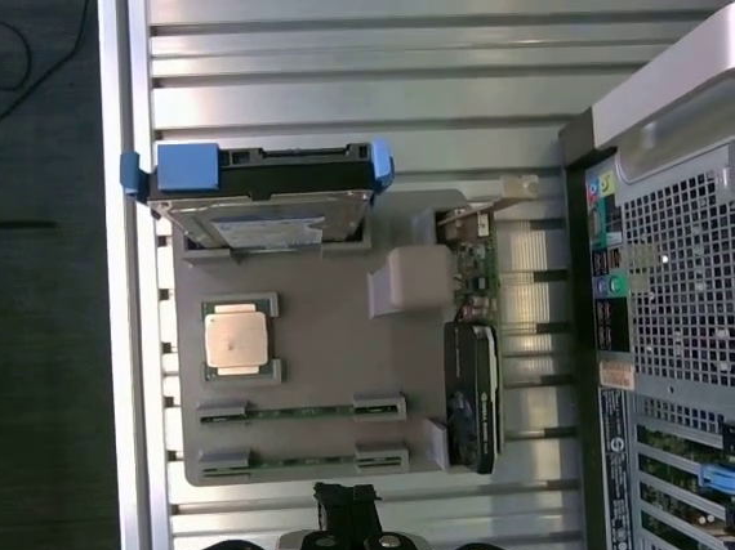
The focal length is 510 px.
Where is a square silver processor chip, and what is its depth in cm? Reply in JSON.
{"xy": [237, 341], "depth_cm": 35.5}
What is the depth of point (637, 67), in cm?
39.1
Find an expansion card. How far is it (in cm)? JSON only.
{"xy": [475, 388], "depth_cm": 30.1}
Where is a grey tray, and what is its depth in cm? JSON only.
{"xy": [311, 347], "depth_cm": 36.8}
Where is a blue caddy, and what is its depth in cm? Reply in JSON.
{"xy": [259, 195], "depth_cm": 22.3}
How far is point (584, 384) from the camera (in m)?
0.369
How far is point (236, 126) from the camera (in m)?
0.381
